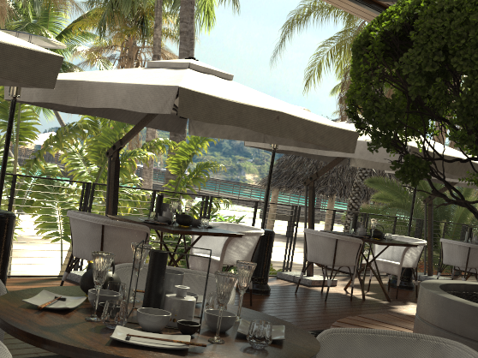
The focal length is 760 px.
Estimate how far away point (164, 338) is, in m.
2.350
